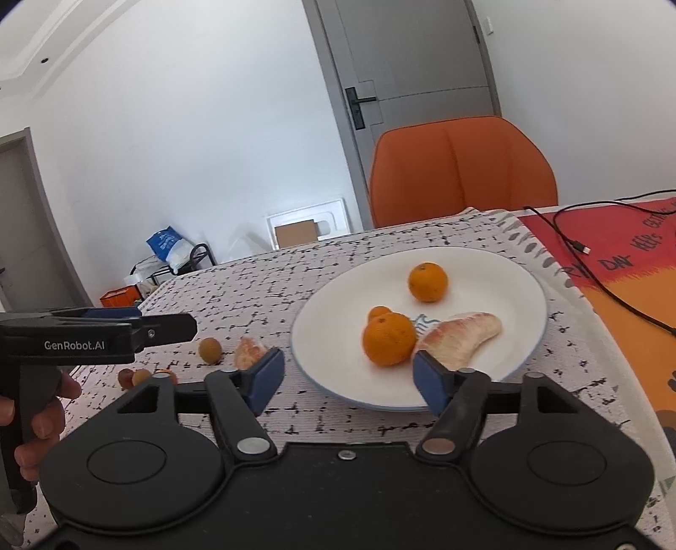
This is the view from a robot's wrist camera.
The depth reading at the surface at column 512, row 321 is 0.22 metres.
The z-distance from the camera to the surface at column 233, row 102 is 1.50 metres.
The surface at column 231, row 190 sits 1.75 metres from the camera.
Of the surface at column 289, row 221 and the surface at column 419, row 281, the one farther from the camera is the surface at column 289, row 221.
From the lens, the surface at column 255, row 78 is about 1.43 metres away.
